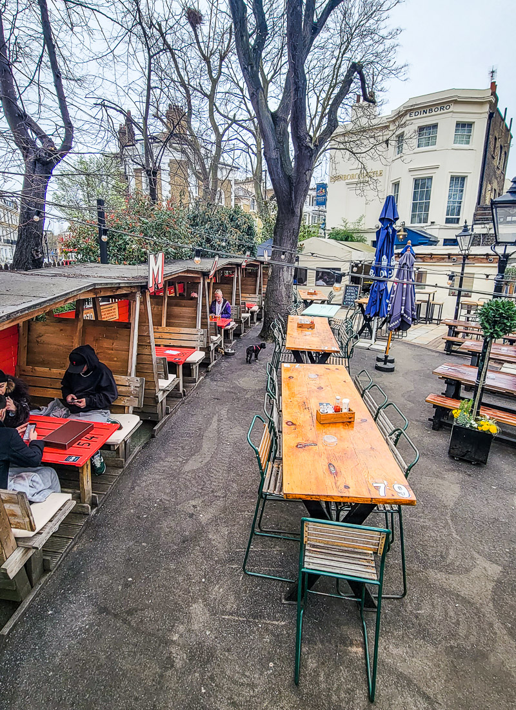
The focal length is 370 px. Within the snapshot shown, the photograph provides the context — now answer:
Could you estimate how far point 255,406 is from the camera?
7.13 meters

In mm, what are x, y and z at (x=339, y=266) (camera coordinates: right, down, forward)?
(4730, -5160, 21438)

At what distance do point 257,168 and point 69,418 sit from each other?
17.3m

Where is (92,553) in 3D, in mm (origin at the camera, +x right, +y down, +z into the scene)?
(-1571, 1887, 3512)

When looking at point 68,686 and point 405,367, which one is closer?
point 68,686

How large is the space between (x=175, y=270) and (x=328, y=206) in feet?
80.4

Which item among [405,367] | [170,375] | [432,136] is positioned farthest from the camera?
[432,136]

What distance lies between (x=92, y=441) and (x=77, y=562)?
1.16 m

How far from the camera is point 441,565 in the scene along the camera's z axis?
11.5ft

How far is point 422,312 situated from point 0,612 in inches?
803

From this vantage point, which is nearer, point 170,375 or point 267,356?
point 170,375

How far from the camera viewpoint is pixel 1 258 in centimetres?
1334

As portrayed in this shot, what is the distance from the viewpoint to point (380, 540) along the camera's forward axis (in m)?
2.56

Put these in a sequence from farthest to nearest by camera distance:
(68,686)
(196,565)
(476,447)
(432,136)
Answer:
(432,136), (476,447), (196,565), (68,686)

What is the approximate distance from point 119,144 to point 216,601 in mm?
12639

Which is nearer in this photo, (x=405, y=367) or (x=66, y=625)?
(x=66, y=625)

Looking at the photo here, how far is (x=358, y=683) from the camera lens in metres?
2.49

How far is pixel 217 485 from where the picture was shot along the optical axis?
15.2ft

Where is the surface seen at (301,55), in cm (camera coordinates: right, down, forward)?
(104, -718, 888)

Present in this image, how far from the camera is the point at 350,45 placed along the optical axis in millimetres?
12359

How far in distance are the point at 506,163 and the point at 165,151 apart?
24807mm

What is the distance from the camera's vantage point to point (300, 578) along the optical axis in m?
2.55

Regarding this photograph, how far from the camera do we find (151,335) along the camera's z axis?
19.7 feet
